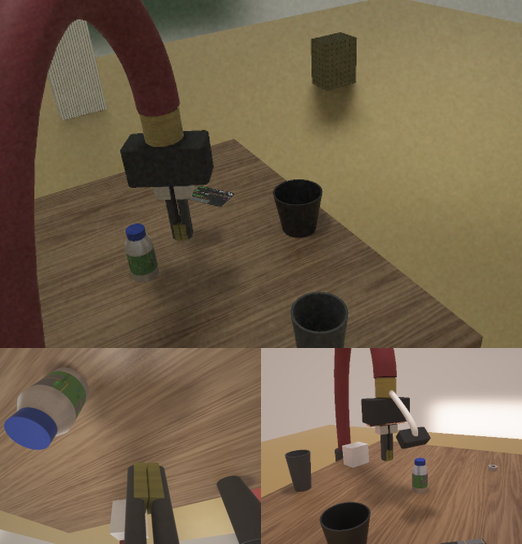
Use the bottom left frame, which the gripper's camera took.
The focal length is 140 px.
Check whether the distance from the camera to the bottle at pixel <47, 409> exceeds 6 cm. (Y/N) Y
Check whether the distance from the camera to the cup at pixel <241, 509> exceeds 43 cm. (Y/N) N
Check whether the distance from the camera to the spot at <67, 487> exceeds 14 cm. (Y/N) Y
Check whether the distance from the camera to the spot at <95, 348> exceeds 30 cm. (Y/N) N
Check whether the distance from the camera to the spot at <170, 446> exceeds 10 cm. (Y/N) Y
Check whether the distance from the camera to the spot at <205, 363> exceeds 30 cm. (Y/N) N
